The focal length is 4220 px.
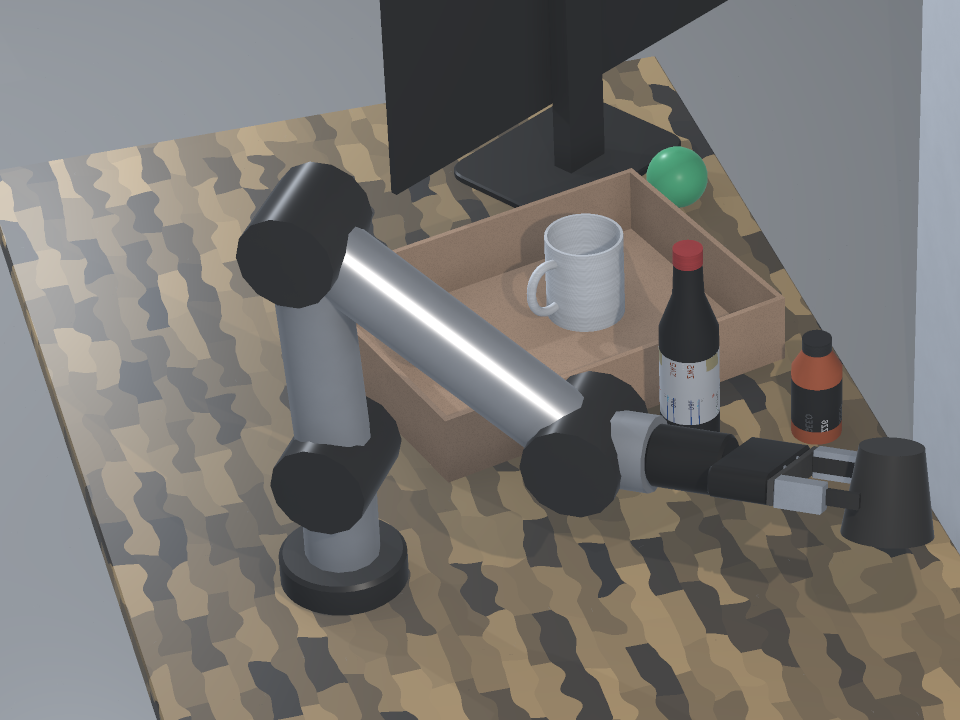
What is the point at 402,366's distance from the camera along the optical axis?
4377 millimetres

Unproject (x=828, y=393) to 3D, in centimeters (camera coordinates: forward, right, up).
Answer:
(420.6, 34.7, -3.3)

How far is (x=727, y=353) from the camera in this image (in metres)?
4.321

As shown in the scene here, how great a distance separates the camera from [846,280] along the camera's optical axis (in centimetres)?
572.2

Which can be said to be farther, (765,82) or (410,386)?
(765,82)

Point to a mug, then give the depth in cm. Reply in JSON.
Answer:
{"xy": [581, 273], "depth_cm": 437.5}

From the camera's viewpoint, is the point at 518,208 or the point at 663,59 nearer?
the point at 518,208

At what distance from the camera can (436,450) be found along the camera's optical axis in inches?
165.82

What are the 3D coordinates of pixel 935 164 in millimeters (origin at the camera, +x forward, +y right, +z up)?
(5019, 541, 232)

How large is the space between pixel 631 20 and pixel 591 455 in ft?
3.089

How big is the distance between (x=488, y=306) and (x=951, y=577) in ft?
2.165

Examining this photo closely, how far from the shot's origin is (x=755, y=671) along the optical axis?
12.946 feet

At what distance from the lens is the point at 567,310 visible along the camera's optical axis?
14.456ft

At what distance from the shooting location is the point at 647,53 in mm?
6240

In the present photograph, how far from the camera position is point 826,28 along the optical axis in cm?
627.9

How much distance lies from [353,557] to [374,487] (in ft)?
0.285

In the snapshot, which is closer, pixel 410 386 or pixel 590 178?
pixel 410 386

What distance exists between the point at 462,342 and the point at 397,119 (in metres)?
0.629

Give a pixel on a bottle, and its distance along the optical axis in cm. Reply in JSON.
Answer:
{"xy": [816, 390], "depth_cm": 420.1}
